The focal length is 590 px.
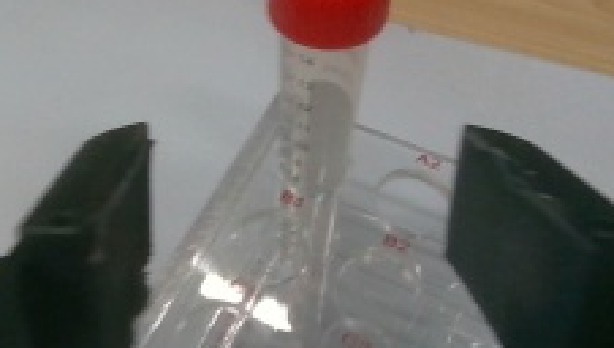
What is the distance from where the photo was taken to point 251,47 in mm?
262

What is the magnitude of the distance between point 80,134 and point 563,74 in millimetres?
204

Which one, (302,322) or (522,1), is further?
(522,1)

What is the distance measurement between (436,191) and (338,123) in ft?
0.368

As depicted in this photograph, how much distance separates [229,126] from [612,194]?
0.144m

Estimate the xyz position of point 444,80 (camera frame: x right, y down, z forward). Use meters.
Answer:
(0.058, -0.040, 0.257)

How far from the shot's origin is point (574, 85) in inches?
10.18

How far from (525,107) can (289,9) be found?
180 millimetres

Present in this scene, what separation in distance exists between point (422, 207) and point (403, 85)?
0.201 feet

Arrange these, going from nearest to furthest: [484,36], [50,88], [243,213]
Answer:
1. [243,213]
2. [50,88]
3. [484,36]

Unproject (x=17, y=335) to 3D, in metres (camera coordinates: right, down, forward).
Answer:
(-0.027, 0.015, 0.054)

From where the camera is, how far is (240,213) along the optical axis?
0.213m

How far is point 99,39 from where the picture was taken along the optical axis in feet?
0.855

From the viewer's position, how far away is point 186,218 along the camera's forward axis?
0.691ft

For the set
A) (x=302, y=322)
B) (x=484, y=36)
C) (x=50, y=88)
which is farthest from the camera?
(x=484, y=36)

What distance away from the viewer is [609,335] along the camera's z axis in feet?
0.248

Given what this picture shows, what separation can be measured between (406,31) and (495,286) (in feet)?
0.656

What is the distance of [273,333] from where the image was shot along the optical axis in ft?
0.591

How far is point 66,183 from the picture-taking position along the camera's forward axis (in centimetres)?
7.5

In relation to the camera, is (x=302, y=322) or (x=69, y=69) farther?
(x=69, y=69)

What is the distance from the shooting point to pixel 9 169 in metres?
0.218

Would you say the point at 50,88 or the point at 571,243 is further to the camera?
the point at 50,88

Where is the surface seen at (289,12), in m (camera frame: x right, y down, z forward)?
(-0.003, -0.026, 0.095)
